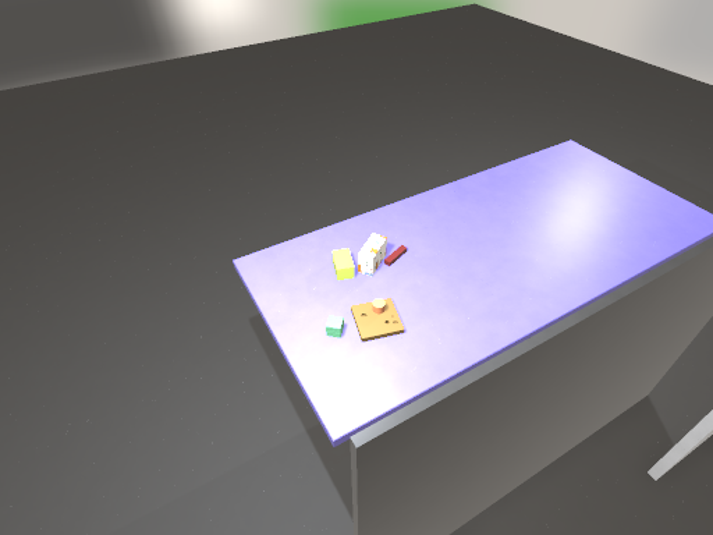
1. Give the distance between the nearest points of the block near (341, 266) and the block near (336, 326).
15 cm
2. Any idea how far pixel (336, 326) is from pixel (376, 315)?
11 cm
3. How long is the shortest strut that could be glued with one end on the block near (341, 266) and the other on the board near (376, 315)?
11 cm
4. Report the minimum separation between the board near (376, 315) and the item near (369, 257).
10 cm
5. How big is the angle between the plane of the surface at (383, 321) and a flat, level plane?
1°
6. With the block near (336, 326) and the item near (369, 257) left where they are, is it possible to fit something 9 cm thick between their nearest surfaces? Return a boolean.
True
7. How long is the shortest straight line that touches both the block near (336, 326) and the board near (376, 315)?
3 cm
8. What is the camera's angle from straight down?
46°
